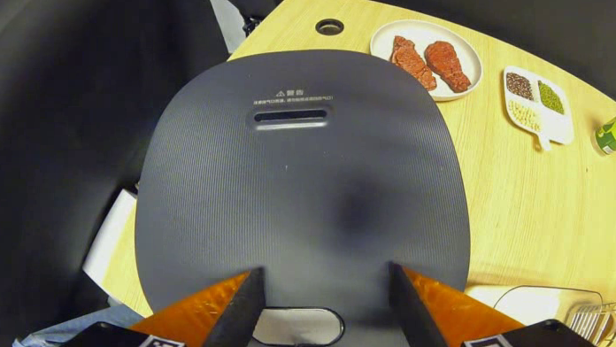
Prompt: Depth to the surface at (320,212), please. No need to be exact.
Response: The surface at (320,212) appears at a camera distance of 6 inches.

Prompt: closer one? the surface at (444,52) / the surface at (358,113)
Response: Out of the surface at (444,52) and the surface at (358,113), closest to the camera is the surface at (358,113).

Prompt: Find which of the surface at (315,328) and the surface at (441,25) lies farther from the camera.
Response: Given the surface at (315,328) and the surface at (441,25), the farther one from the lens is the surface at (441,25).

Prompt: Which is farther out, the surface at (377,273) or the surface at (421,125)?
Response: Out of the surface at (377,273) and the surface at (421,125), the one further from the camera is the surface at (421,125).

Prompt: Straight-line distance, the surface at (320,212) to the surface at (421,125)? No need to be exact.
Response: A string stretched from the surface at (320,212) to the surface at (421,125) would measure 4 inches.

